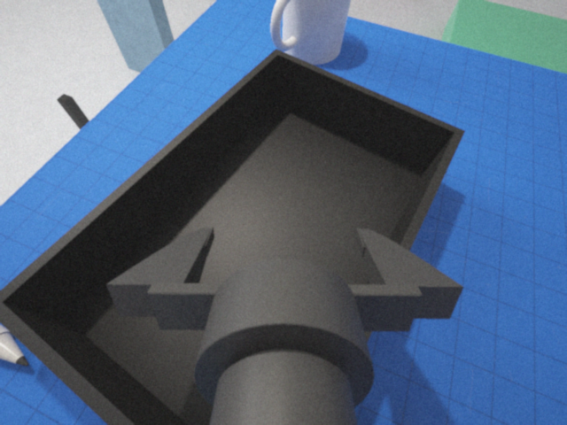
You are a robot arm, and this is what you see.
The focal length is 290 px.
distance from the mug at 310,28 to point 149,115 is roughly 7.7 inches
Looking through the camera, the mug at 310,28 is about 12.5 inches away.
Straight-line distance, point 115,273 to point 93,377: 3.4 inches.
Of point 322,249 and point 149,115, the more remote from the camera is point 149,115.
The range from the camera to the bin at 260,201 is 10.0 inches.
